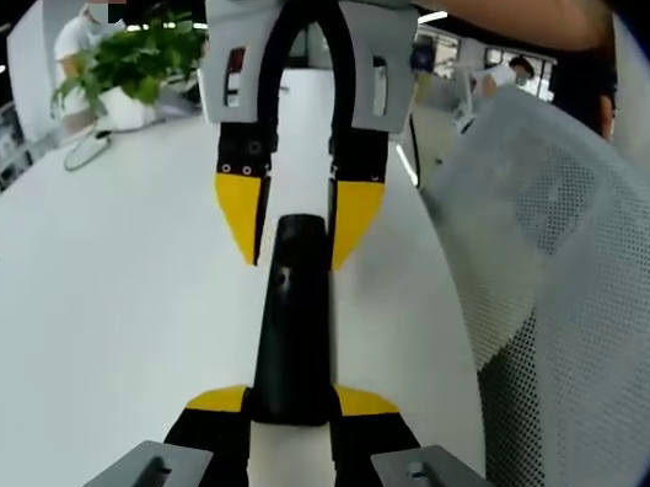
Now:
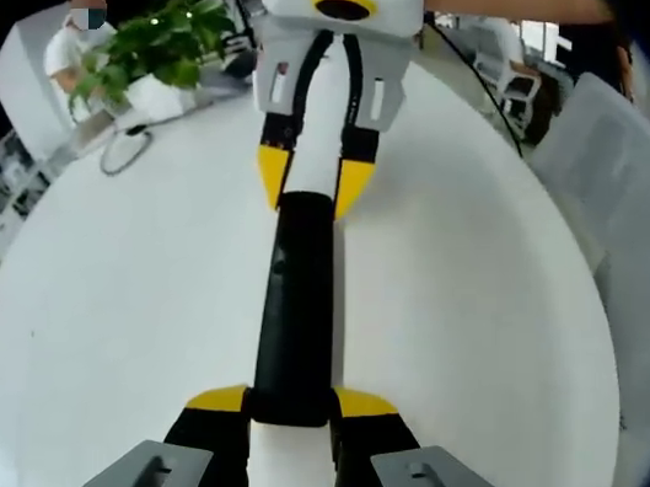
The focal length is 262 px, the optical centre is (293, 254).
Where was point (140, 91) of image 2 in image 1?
[111, 100]
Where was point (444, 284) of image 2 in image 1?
[236, 289]
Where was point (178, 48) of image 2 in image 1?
[147, 66]
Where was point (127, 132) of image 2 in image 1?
[96, 134]
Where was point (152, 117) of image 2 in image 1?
[118, 125]
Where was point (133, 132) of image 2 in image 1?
[100, 135]
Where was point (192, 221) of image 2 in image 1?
[97, 217]
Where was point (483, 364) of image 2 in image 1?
[245, 372]
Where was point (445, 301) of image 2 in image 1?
[230, 304]
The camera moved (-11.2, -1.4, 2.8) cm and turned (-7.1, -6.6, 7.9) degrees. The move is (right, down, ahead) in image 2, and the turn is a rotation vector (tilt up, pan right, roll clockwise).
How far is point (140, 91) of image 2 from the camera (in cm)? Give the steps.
In image 1: (111, 100)
Lens distortion: too large to triangulate
Depth by eye ≈ 40.9 cm
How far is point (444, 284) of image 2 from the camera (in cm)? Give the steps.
In image 1: (236, 289)
Lens distortion: too large to triangulate
Depth by eye ≈ 14.7 cm
